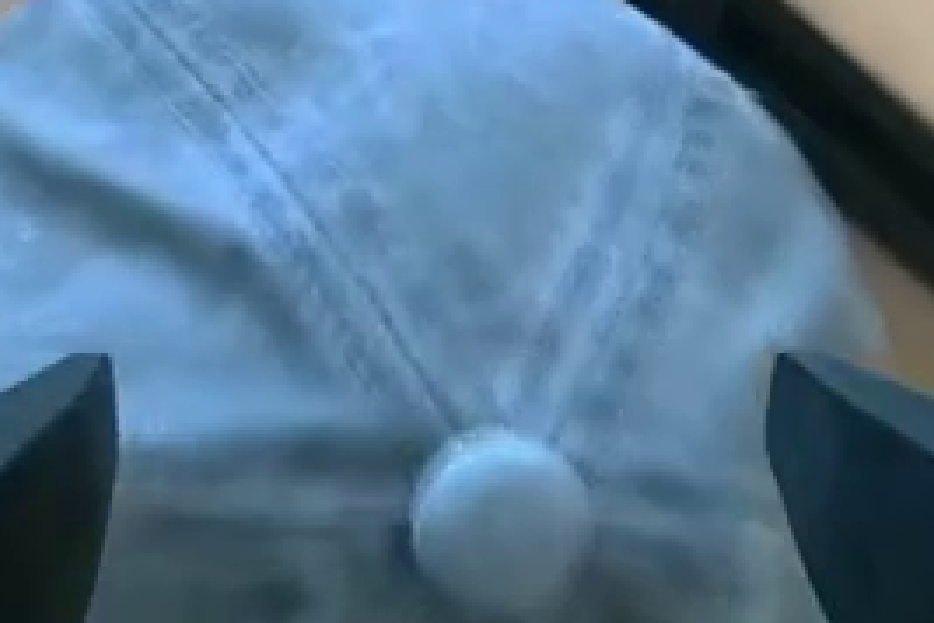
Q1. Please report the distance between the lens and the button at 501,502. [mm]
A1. 108

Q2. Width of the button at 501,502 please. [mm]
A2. 18

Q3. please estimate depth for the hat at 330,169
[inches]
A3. 4.9

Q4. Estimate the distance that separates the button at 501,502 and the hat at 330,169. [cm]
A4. 4.0

